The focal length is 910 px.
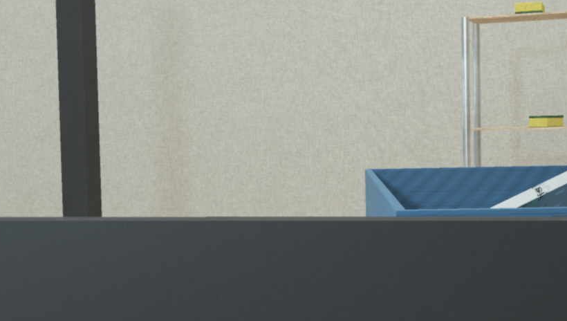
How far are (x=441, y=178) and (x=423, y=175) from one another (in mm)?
27

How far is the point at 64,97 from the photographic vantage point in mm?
2184

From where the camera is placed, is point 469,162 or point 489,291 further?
point 469,162

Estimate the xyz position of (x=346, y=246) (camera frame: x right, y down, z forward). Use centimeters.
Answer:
(3.3, 4.5, 48.0)

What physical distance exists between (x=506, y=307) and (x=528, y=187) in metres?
0.901

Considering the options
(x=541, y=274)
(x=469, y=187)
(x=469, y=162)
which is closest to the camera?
(x=541, y=274)

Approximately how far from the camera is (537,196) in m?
0.983

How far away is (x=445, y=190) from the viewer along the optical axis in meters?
1.339

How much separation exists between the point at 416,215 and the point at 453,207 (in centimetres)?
60.5

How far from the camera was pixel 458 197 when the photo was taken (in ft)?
4.391

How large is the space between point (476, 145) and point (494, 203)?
4.452 ft

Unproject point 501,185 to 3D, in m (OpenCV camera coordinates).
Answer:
(0.319, 0.037, 1.334)

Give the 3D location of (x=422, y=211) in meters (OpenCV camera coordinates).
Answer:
(0.115, 0.042, 0.751)

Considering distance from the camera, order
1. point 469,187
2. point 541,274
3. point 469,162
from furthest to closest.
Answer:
point 469,162, point 469,187, point 541,274

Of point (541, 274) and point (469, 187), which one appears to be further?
point (469, 187)

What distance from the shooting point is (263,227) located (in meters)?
0.488

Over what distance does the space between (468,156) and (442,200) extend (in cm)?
121.2

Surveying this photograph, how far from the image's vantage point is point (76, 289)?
20.06 inches

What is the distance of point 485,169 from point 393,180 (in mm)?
136

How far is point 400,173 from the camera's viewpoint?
134.0 cm

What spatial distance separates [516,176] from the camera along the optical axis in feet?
4.373

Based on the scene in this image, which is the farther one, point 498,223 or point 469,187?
point 469,187

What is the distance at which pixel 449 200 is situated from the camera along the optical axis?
133.9cm
